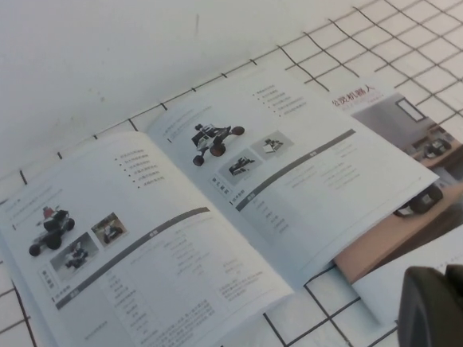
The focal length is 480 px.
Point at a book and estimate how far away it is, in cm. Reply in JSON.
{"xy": [164, 235], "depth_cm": 49.0}
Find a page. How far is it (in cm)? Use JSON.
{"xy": [132, 272], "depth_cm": 47.1}
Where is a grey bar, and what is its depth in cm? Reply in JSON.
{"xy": [186, 215], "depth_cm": 50.6}
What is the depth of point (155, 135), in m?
0.611
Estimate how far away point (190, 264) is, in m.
0.467
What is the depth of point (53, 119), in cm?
58.1
